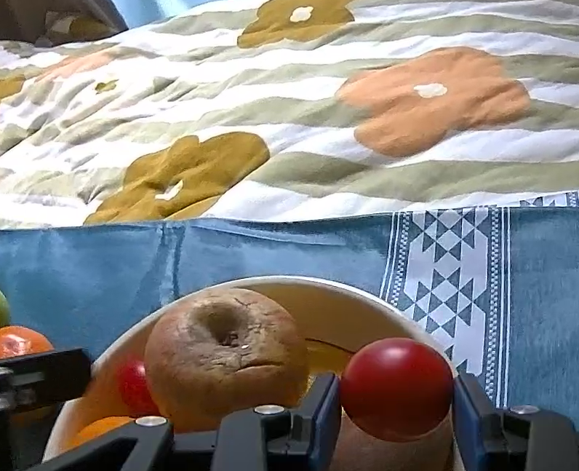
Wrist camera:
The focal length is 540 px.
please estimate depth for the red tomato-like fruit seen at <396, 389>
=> Approx. 5.0 in
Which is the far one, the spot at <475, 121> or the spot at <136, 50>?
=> The spot at <136, 50>
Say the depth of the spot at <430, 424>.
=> Approx. 5.0 in
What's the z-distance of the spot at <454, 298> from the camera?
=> Approx. 10.7 in
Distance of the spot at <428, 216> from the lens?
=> Approx. 12.3 in
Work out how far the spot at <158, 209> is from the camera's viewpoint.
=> Approx. 29.9 in
